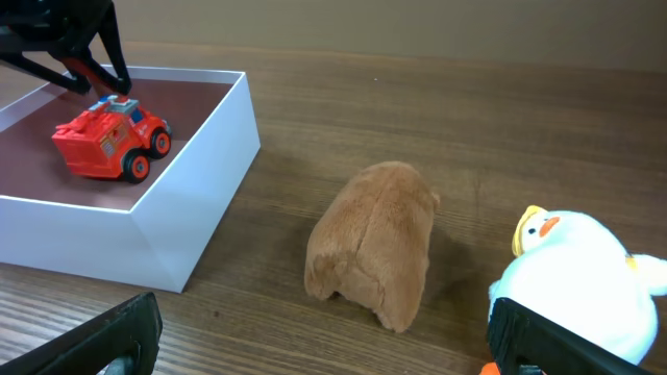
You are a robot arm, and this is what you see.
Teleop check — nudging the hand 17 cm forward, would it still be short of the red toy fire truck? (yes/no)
yes
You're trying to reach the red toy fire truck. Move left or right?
left
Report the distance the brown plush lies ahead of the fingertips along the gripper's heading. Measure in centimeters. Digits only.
8.9
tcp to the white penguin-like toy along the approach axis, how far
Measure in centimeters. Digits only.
6.2
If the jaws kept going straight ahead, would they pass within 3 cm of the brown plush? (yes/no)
no
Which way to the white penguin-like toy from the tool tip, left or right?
right
